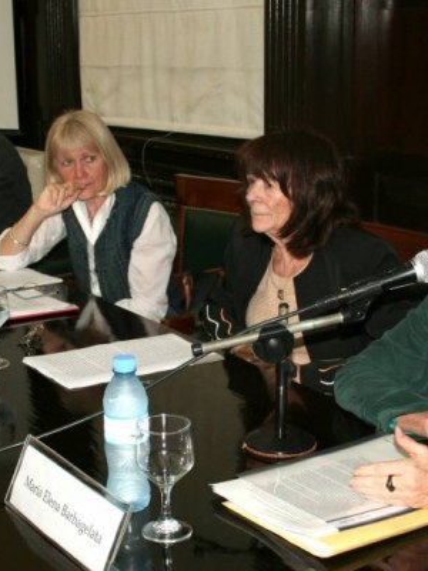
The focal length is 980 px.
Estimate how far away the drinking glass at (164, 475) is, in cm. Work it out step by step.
Edges: (169, 413), (167, 546)
True span ≈ 16.6 cm
Span in the image = √((169 − 167)² + (546 − 413)²) = 133 px
Distance from the camera = focal length × true span / span in the image = 980 × 16.6 / 133 = 122.3 cm
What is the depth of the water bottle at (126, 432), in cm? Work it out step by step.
Edges: (127, 352), (131, 510)
True span ≈ 21.5 cm
Span in the image = √((131 − 127)² + (510 − 352)²) = 158 px
Distance from the camera = focal length × true span / span in the image = 980 × 21.5 / 158 = 133.4 cm
